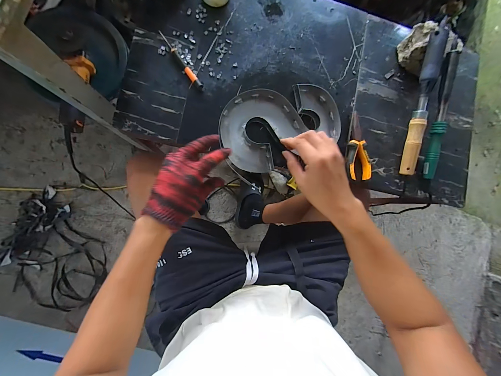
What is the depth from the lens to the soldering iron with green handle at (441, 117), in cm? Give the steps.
Edges: (456, 36), (428, 180)
True size across the line of sight ≈ 32.0 cm
Size in pixels = √((456 - 428)² + (180 - 36)²) = 147 px
Focal length ≈ 220 px
Depth = focal length · true size / size in pixels = 220 · 32.0 / 147 = 47.9 cm
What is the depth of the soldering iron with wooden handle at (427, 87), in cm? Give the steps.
Edges: (443, 18), (403, 175)
True size across the line of sight ≈ 34.8 cm
Size in pixels = √((443 - 403)² + (175 - 18)²) = 162 px
Depth = focal length · true size / size in pixels = 220 · 34.8 / 162 = 47.3 cm
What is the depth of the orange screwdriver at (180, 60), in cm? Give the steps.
Edges: (158, 31), (202, 90)
True size across the line of sight ≈ 14.9 cm
Size in pixels = √((202 - 158)² + (90 - 31)²) = 74 px
Depth = focal length · true size / size in pixels = 220 · 14.9 / 74 = 44.3 cm
